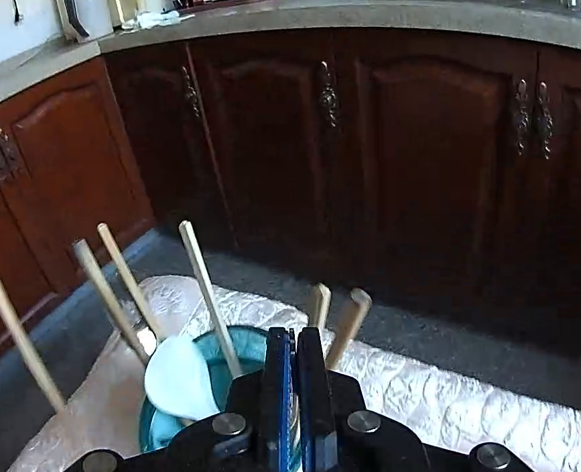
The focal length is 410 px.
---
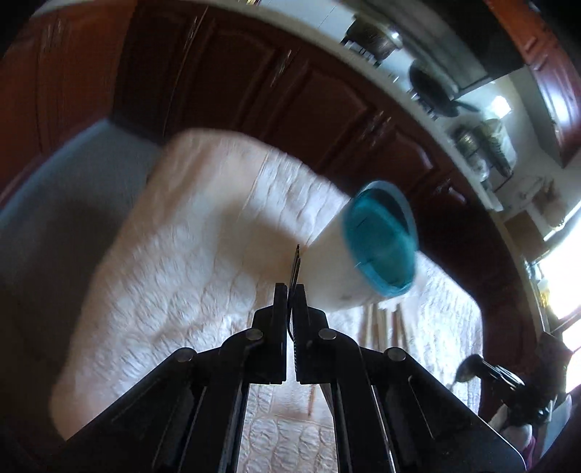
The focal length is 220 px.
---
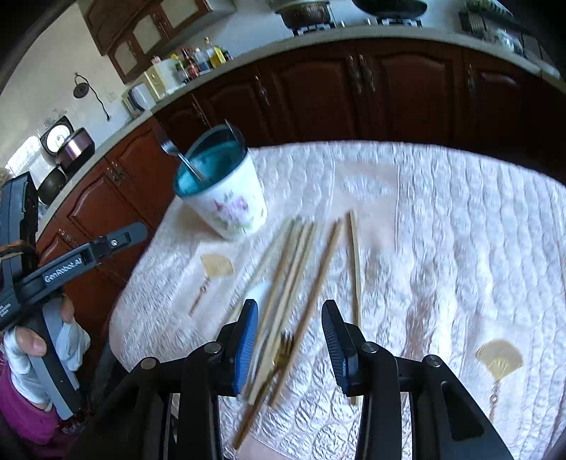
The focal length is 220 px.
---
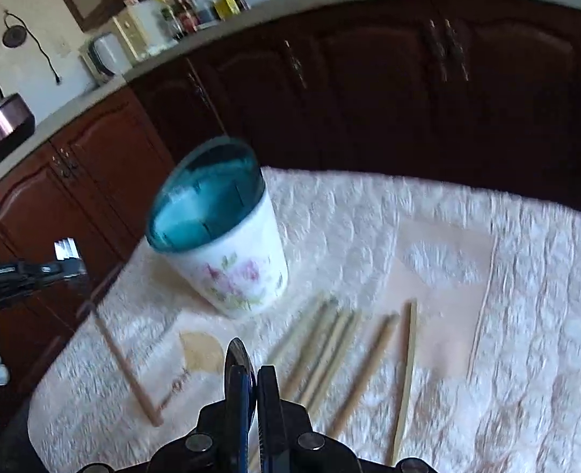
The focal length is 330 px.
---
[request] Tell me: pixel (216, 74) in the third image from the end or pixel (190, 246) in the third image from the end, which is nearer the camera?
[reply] Pixel (190, 246) in the third image from the end.
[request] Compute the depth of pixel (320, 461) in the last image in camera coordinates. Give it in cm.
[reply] Approx. 6.5 centimeters.
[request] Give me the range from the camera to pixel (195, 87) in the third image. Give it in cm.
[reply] Approx. 77.7 centimeters.
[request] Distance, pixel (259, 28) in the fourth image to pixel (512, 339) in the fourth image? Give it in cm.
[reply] Approx. 93.2 centimeters.
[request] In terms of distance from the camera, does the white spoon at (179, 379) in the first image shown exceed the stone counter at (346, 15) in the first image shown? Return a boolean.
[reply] False
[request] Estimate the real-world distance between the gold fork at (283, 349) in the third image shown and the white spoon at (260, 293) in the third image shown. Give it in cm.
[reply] Approx. 7.6 centimeters.
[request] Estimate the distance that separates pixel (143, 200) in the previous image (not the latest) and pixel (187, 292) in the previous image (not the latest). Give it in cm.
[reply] Approx. 112.4 centimeters.
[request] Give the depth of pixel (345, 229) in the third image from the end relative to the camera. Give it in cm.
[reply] Approx. 20.0 centimeters.
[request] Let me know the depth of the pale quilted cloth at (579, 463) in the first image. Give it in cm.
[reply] Approx. 22.9 centimeters.
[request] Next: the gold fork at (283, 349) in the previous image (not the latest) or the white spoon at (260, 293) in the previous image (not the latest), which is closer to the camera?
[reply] The gold fork.
